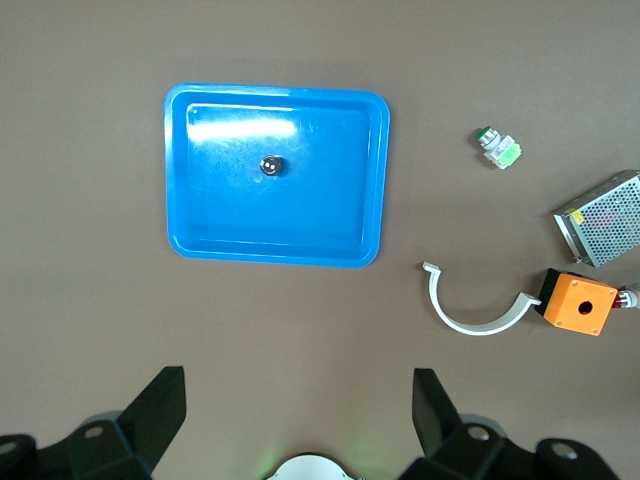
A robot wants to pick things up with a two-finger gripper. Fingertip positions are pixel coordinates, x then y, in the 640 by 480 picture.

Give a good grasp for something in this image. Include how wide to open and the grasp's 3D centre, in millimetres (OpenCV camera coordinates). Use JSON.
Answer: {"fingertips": [[257, 166], [288, 166]], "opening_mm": 48, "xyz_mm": [-77, -120, 596]}

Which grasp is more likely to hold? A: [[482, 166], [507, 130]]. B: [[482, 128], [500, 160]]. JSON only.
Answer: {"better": "A", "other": "finger_hits_object"}

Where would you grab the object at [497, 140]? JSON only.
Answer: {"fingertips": [[479, 161], [506, 131]]}

